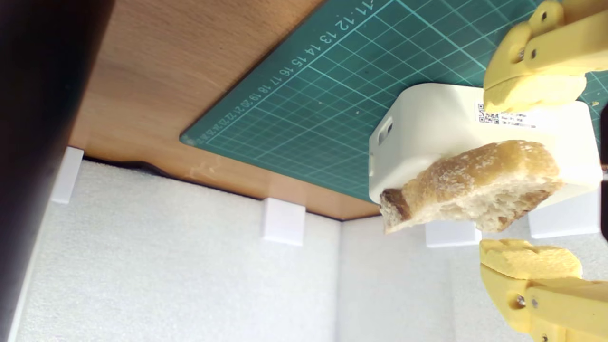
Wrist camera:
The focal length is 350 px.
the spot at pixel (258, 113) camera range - 0.307m
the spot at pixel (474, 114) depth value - 0.234m
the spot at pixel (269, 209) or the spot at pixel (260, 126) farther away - the spot at pixel (269, 209)
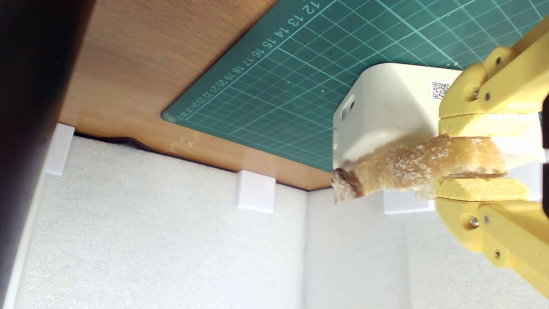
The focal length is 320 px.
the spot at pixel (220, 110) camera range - 0.342m
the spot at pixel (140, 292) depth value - 0.440m
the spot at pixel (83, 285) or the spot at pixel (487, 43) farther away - the spot at pixel (83, 285)
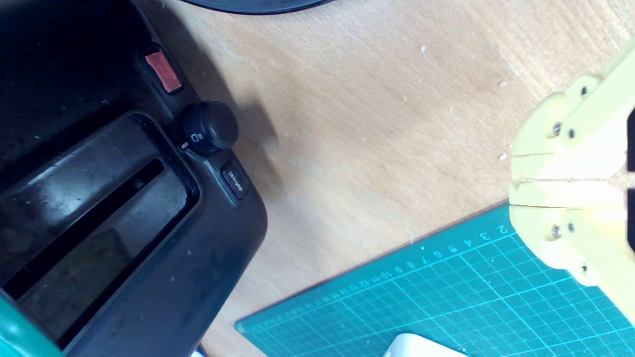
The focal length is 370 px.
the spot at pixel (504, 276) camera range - 0.304m
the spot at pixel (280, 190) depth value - 0.345m
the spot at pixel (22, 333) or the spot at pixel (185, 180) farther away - the spot at pixel (185, 180)
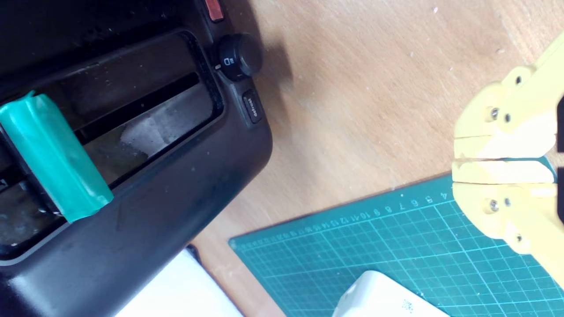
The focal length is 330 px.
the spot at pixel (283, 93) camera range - 0.339m
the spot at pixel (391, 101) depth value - 0.283m
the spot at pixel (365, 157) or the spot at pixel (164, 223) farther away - the spot at pixel (365, 157)
